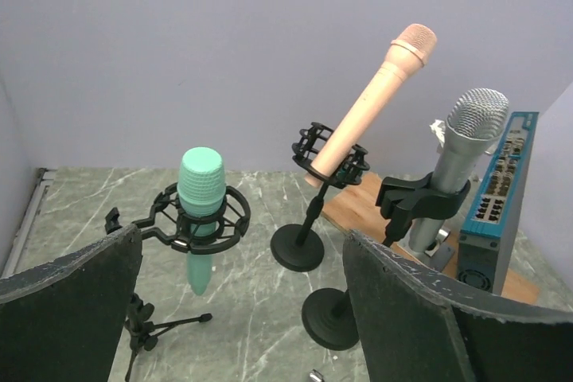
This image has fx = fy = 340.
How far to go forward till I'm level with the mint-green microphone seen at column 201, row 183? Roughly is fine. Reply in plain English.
Projected onto the approach axis, the distance from the fingertips to the mint-green microphone seen at column 201, row 183 comes to 12 centimeters.
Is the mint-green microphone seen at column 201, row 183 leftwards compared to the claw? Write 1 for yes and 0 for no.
1
